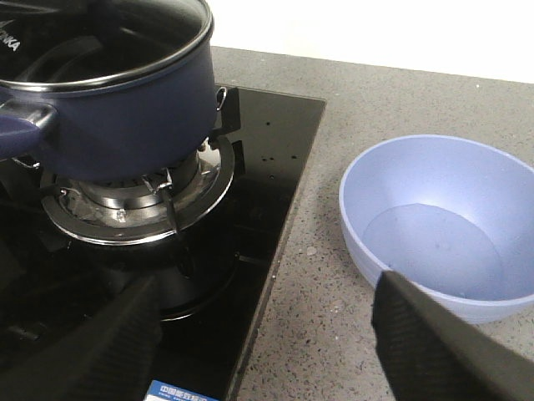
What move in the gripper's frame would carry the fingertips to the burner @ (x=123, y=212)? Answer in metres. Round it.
left by 0.12, then down by 0.07, then forward by 0.23

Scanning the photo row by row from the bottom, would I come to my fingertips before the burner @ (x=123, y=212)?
yes

